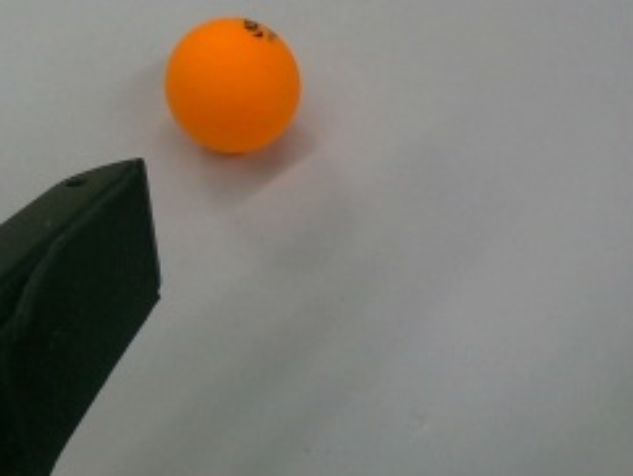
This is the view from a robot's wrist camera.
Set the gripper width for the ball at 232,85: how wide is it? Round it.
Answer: 0.04 m
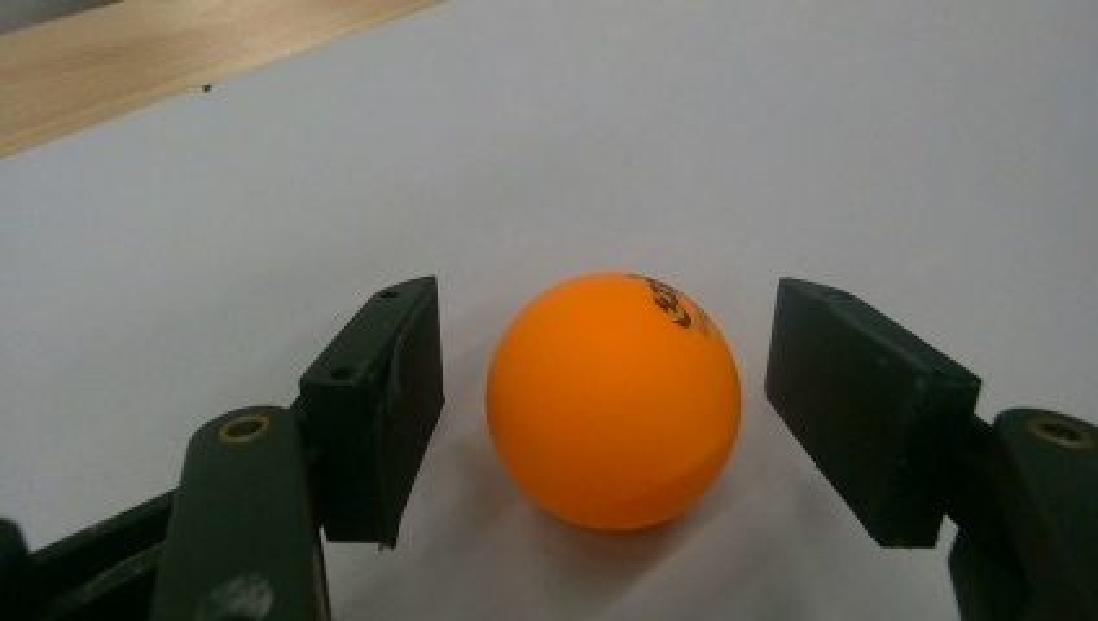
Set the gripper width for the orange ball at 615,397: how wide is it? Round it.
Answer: 0.04 m
